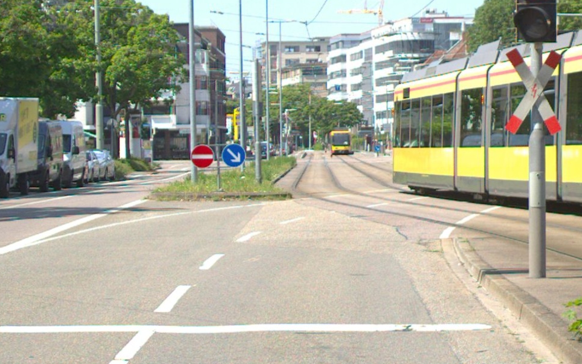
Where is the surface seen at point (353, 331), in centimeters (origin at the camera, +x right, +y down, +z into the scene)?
(50, 118, 1641)

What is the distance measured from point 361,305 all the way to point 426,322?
1519 mm

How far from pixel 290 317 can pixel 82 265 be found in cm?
801

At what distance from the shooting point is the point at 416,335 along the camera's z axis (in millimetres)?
16203

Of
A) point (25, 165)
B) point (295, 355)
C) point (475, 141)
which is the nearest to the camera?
point (295, 355)

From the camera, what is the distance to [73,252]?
92.0ft

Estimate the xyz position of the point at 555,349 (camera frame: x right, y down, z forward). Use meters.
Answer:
(1.93, 1.21, 15.07)

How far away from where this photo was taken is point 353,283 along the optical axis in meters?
21.4

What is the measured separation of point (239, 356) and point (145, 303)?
14.8ft

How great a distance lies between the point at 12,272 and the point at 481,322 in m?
8.44

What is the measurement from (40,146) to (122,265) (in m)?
42.4

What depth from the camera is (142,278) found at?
22.7 m

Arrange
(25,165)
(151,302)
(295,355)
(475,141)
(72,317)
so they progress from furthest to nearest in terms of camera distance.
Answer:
(25,165)
(475,141)
(151,302)
(72,317)
(295,355)

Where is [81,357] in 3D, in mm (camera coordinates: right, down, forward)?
(-1469, 1218, 14566)

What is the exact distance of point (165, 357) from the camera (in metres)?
14.6

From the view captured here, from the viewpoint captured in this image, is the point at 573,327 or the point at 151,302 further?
the point at 151,302

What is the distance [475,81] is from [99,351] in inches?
1282

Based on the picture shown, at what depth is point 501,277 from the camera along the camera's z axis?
822 inches

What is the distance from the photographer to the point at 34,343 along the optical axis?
15.6 meters

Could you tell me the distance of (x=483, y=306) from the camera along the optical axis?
18.6 m

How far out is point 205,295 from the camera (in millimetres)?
19955

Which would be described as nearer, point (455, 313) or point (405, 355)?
point (405, 355)

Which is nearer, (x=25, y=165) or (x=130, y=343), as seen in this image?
(x=130, y=343)
